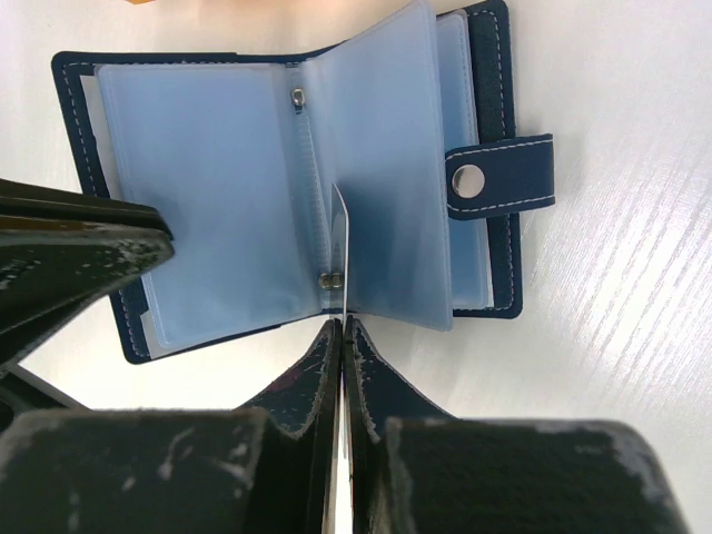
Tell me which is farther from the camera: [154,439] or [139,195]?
[139,195]

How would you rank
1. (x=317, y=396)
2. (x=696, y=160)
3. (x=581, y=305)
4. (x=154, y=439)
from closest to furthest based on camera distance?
1. (x=154, y=439)
2. (x=317, y=396)
3. (x=696, y=160)
4. (x=581, y=305)

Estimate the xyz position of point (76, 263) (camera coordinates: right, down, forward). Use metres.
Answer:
(-0.076, -0.002, 0.118)

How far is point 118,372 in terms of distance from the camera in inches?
9.73

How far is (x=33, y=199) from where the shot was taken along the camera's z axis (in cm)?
11.1

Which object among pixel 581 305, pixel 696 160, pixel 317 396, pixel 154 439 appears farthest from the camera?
pixel 581 305

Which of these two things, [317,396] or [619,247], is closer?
[317,396]

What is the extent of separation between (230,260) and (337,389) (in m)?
0.078

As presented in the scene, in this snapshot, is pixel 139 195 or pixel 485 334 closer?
pixel 139 195

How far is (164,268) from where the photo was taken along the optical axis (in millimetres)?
141

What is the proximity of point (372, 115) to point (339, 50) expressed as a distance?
1.01 inches

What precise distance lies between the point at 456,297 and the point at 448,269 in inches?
0.77

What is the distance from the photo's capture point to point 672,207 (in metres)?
0.135

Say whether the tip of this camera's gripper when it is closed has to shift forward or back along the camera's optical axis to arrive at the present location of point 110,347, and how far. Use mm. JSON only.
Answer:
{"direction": "forward", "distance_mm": 96}

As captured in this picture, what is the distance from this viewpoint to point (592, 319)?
0.493 feet

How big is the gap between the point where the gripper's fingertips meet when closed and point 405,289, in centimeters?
2.5

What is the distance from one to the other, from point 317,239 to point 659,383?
0.130 meters

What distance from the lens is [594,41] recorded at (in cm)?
13.3

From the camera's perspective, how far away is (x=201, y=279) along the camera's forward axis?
147 millimetres

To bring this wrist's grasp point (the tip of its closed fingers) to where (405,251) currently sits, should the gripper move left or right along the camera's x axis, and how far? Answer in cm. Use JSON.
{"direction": "right", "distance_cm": 2.0}

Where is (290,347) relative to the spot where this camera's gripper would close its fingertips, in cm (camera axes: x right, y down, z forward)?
(-2.6, 1.5, 5.0)

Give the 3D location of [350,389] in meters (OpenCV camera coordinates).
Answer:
(-0.001, 0.024, 0.088)

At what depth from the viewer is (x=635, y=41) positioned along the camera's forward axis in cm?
13.0

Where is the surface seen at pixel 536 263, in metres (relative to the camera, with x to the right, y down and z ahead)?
(0.064, -0.003, 0.153)

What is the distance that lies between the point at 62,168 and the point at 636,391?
28.1cm

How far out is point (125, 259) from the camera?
127 mm

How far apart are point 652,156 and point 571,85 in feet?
0.110
